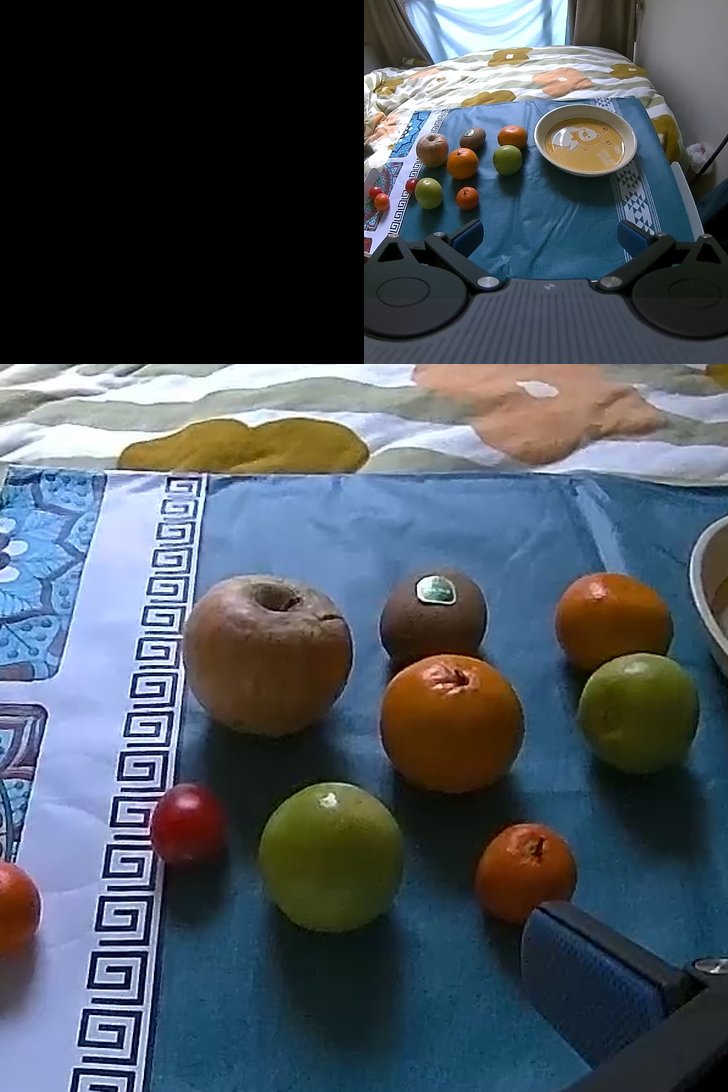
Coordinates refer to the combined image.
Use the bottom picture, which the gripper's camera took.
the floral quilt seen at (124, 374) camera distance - 107.9 cm
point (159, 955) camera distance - 34.2 cm
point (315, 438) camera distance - 95.0 cm
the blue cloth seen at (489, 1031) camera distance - 32.9 cm
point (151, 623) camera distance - 46.9 cm
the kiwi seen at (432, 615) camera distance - 43.1 cm
